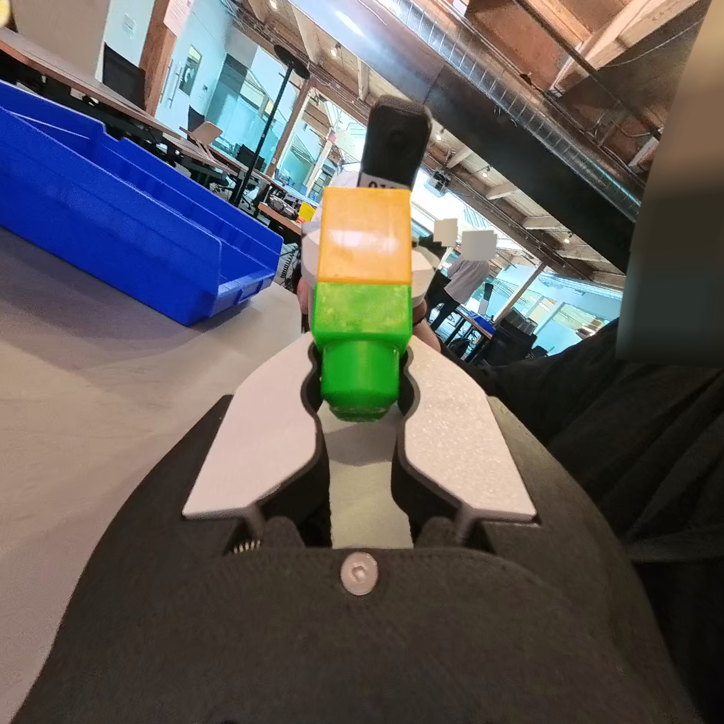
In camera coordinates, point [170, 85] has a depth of 467 centimeters.
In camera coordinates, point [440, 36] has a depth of 279 centimeters.
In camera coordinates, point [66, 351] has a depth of 22 centimeters.
